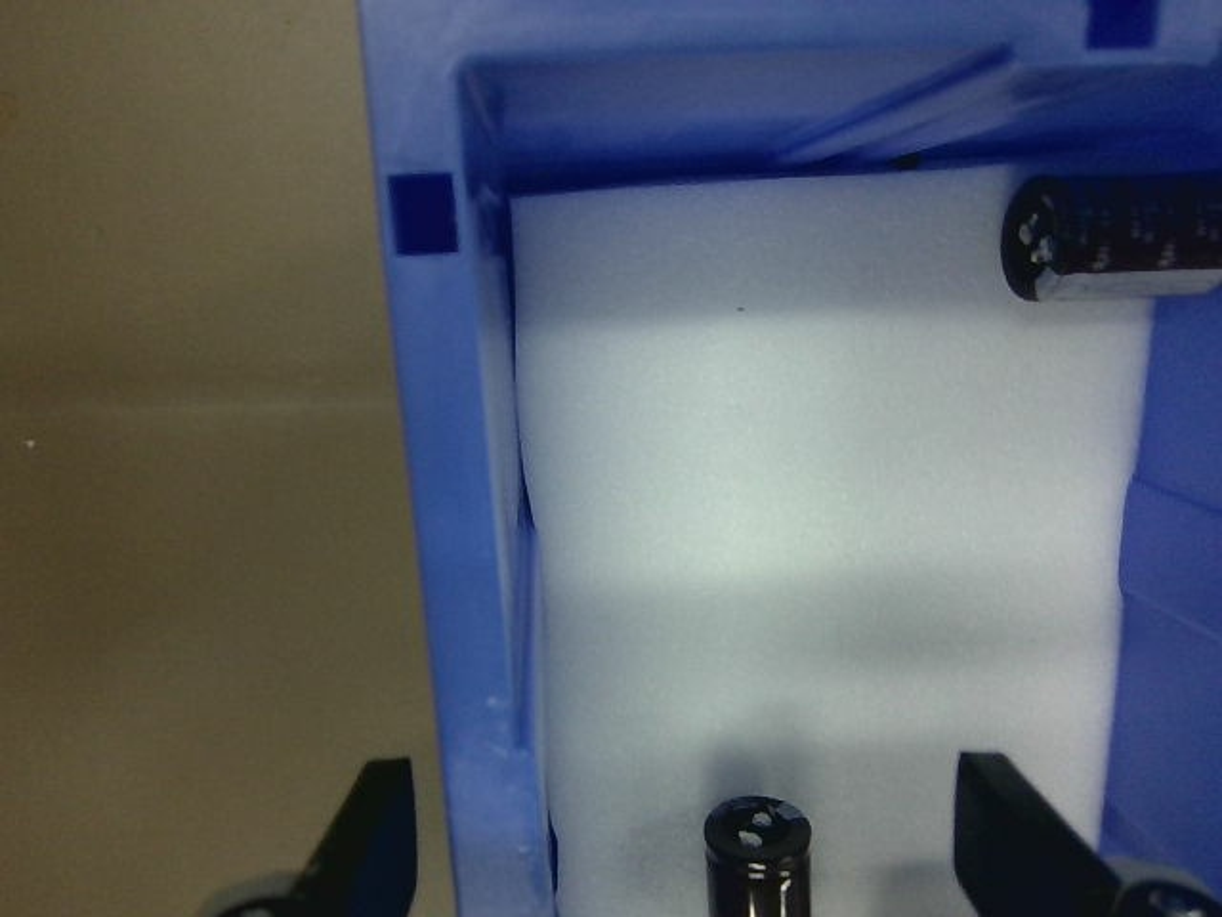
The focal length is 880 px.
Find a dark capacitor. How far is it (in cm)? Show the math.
Location: (757, 839)
Endpoints: (707, 856), (808, 856)
Size in the image = 808 - 707 = 101 px
Physical size ≈ 2.8 cm
Distance from the camera = focal length · physical size / size in the image = 880 · 2.8 / 101 = 24.4 cm
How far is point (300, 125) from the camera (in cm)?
23.2
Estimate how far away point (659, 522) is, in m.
0.26
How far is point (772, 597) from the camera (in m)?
0.26
